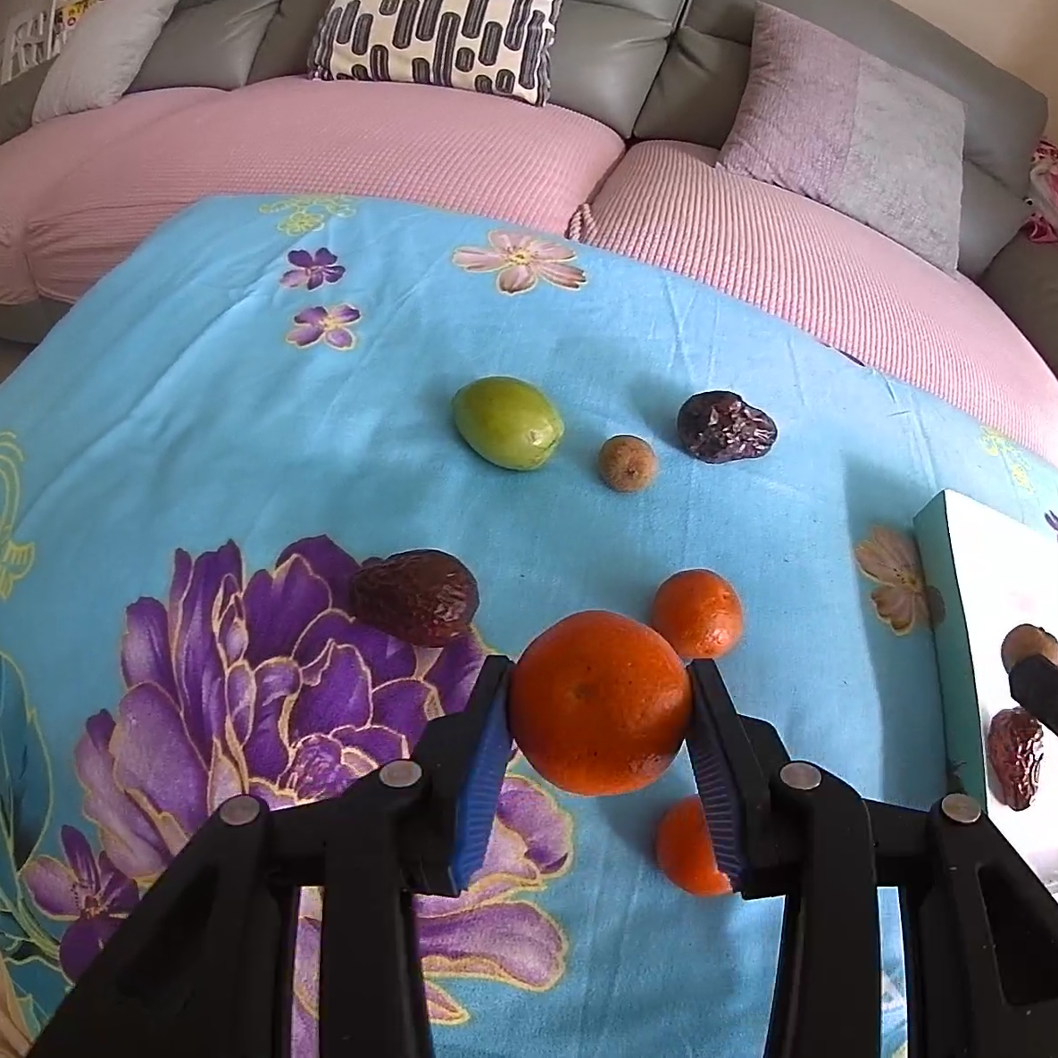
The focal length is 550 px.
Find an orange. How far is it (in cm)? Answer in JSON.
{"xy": [601, 697], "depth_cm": 9.7}
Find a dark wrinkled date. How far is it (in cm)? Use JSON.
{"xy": [720, 427], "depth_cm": 25.2}
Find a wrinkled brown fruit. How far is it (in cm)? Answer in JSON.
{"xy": [417, 596], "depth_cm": 16.4}
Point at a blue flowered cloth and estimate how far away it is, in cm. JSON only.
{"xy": [160, 669], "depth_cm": 14.3}
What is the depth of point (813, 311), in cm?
43.8
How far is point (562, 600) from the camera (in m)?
0.208
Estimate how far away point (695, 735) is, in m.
0.101
